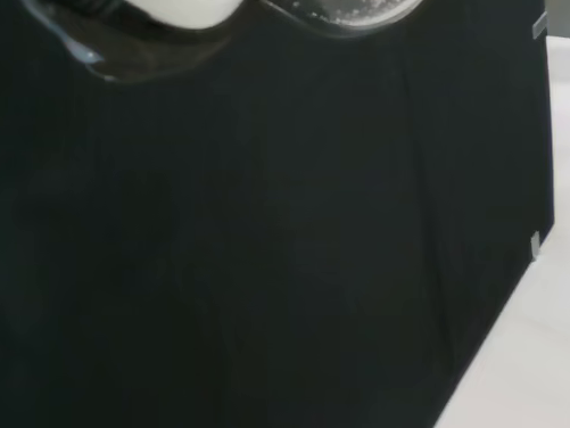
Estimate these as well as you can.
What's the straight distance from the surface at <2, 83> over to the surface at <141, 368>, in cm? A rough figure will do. 20 centimeters.
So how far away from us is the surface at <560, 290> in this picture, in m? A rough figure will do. 0.96 meters.
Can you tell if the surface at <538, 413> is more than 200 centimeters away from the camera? No.
